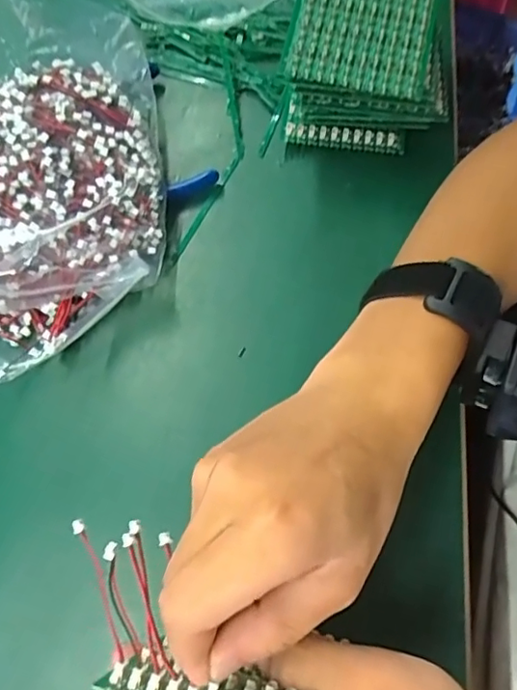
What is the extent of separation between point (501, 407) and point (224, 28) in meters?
0.329

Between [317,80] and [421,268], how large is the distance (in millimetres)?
137

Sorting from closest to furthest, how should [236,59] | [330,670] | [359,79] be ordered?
[330,670]
[359,79]
[236,59]

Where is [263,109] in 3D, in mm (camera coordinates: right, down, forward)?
(5, -165, 392)

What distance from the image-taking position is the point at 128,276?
0.325 meters

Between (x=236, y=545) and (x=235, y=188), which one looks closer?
(x=236, y=545)

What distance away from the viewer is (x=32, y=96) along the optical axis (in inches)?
12.91

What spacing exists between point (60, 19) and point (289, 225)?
0.191 m

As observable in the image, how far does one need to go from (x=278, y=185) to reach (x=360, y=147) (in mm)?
60

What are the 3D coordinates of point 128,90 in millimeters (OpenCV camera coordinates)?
(-84, -169, 383)

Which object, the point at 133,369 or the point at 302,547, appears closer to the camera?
the point at 302,547

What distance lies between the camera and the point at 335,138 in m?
0.366

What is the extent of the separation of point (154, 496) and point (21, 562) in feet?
0.254

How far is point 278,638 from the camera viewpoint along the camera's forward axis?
0.649 ft

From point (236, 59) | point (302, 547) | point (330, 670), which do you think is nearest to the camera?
point (302, 547)

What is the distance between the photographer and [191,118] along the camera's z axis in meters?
0.397

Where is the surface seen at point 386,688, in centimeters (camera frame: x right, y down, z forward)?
(4.5, 12.1, 19.7)

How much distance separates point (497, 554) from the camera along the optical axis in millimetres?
408

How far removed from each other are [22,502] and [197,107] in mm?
277

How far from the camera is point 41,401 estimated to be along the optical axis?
34.5 cm

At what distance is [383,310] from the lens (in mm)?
256

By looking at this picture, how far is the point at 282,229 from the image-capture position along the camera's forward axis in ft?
1.163

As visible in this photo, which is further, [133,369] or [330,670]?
[133,369]
